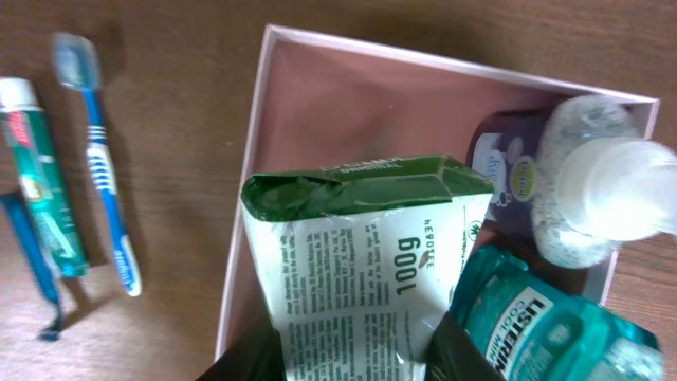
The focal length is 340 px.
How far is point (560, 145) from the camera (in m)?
0.16
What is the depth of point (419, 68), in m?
0.18
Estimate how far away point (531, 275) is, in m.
0.21
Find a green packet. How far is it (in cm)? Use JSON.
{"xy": [22, 115], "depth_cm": 23.2}
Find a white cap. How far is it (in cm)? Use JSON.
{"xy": [617, 175], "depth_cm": 13.1}
